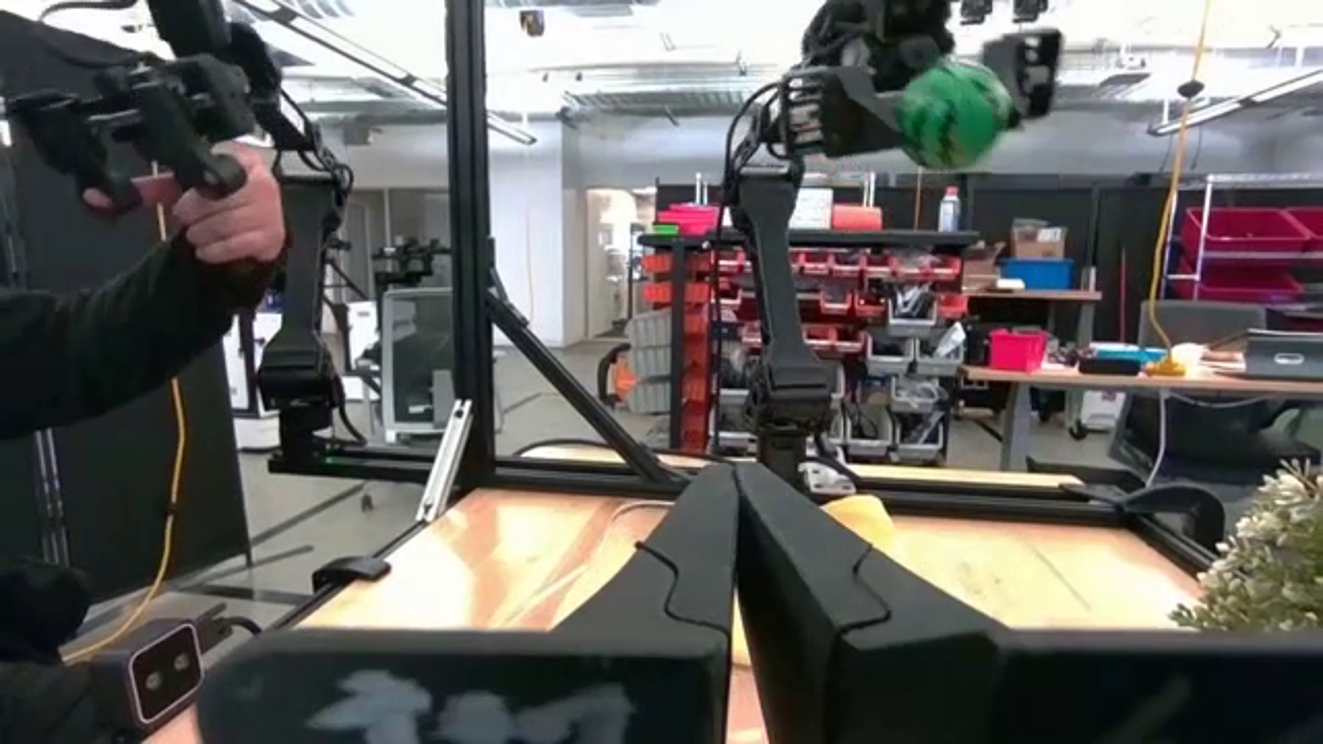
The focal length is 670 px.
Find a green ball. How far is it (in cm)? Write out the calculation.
Pixel: (954, 110)
Edge pixels: (898, 115), (1009, 115)
Size in the image = 1009 − 898 = 111 px
True size ≈ 6.1 cm
Distance = focal length × true size / size in the image = 670 × 6.1 / 111 = 36.8 cm
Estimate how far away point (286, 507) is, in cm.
292.7
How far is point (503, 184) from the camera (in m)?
4.842
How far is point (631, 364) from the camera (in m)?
2.917
